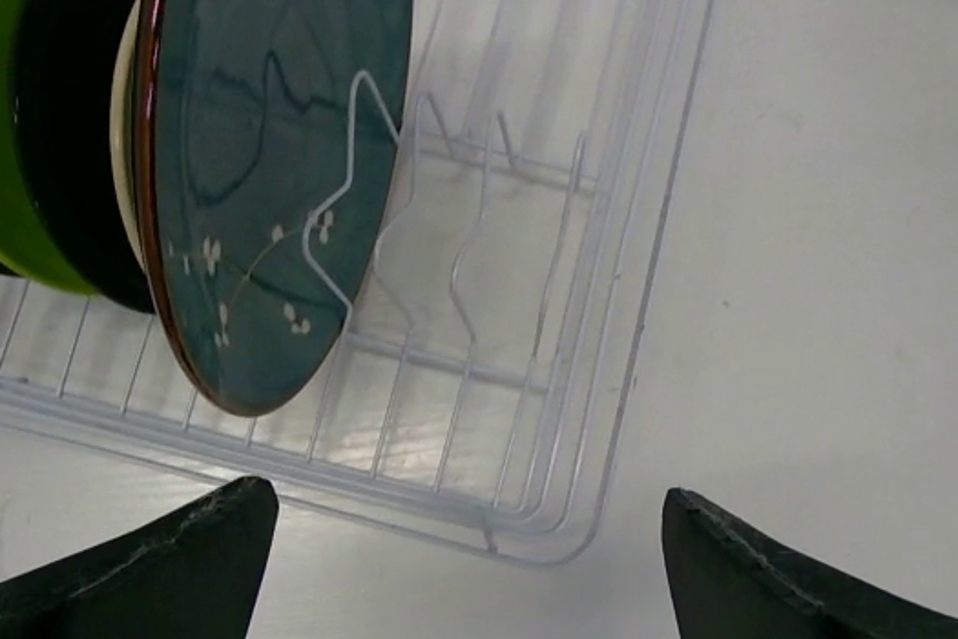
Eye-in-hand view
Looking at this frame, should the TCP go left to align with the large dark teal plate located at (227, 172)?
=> yes
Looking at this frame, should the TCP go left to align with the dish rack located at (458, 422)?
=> yes
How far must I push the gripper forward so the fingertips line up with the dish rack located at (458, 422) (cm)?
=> 14.8 cm more.
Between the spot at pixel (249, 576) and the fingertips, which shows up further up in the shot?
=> The fingertips are further up in the shot.
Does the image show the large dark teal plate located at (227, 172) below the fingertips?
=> No.
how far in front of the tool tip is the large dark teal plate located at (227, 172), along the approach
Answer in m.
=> Still 0.100 m.
